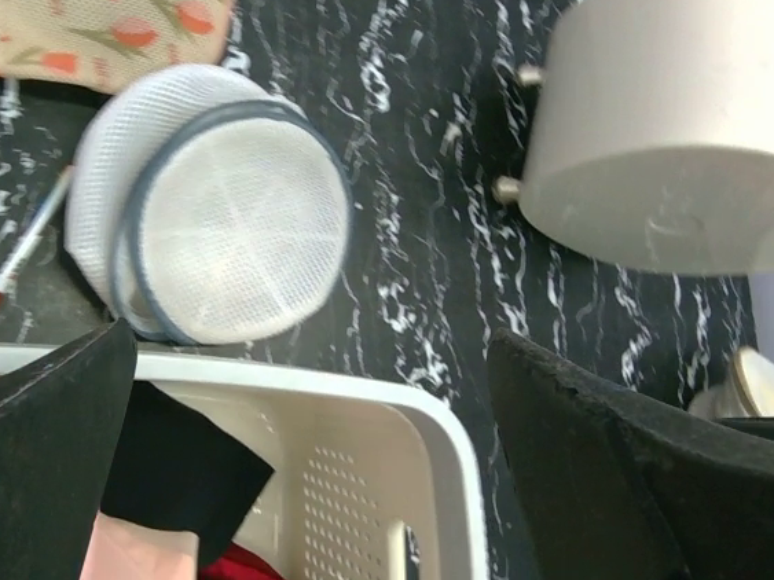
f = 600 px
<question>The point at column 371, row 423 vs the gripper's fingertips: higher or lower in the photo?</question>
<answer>Lower.</answer>
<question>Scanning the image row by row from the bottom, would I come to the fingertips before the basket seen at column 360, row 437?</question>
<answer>No.</answer>
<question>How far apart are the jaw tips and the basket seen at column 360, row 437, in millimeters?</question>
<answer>Roughly 201 millimetres.</answer>
